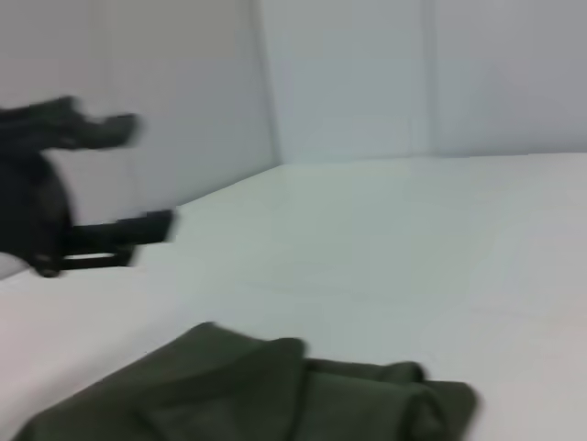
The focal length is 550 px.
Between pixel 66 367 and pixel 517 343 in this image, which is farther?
pixel 66 367

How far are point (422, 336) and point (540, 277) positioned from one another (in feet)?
0.480

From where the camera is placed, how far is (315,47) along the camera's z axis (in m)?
1.184

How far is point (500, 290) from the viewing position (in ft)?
1.656

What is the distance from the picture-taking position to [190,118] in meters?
1.096

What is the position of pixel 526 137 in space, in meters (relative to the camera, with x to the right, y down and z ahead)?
(0.402, -0.149, 0.990)

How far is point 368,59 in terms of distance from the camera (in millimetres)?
1121

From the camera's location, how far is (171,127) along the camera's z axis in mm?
1065

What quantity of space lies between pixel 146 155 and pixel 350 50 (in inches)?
18.22

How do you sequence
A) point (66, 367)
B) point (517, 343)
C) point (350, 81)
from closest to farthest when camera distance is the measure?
point (517, 343) < point (66, 367) < point (350, 81)

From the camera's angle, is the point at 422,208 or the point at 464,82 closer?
the point at 422,208

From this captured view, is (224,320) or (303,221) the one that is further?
(303,221)

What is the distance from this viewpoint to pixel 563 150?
958mm

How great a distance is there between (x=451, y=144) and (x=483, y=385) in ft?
2.525

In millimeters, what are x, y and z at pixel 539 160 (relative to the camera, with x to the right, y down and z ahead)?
(404, -103, 941)

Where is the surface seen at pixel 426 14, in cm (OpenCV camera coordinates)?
(23.2, -37.8, 102.0)

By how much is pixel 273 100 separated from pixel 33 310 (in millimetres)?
746

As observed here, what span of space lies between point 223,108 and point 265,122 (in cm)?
12.9

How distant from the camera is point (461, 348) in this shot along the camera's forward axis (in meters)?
0.423

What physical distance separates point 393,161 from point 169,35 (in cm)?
50.0

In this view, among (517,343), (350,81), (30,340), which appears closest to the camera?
(517,343)

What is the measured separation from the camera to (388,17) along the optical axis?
106.5 cm

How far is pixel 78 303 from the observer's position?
68.7 centimetres
